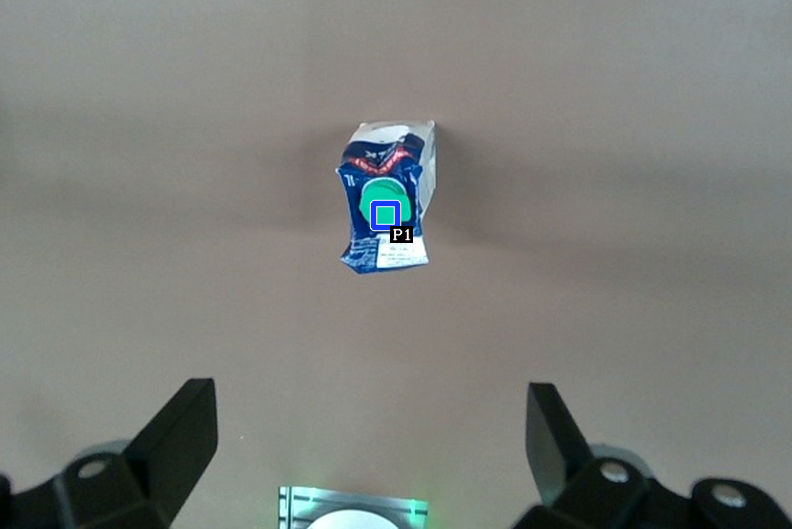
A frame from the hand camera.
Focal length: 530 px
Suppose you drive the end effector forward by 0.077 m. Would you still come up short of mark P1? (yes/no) Yes.
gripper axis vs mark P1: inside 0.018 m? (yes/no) No.
